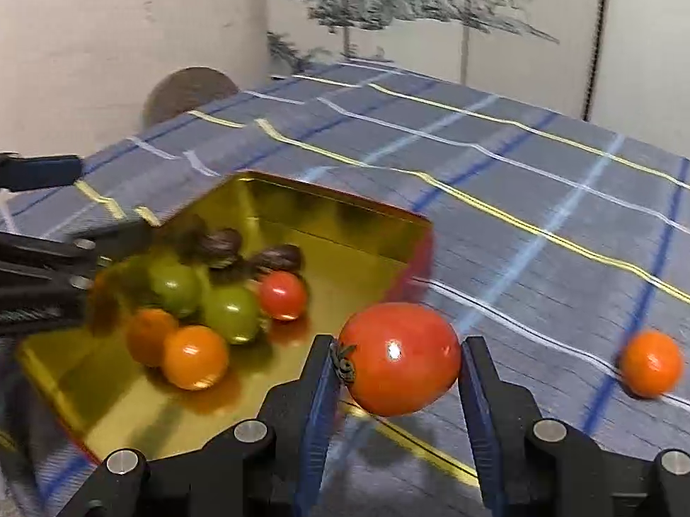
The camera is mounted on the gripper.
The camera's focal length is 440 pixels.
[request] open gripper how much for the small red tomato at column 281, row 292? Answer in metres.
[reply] I'd estimate 0.031 m.
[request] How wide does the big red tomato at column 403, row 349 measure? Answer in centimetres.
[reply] The big red tomato at column 403, row 349: about 2.9 cm.
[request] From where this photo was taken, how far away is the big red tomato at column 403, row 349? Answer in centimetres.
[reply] Around 10.6 cm.
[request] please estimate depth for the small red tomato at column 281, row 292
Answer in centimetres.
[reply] 26.4 cm from the camera.
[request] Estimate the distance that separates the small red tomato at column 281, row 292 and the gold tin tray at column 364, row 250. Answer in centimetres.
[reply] About 8.6 cm apart.
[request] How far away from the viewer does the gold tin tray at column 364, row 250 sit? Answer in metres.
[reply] Looks like 0.332 m.
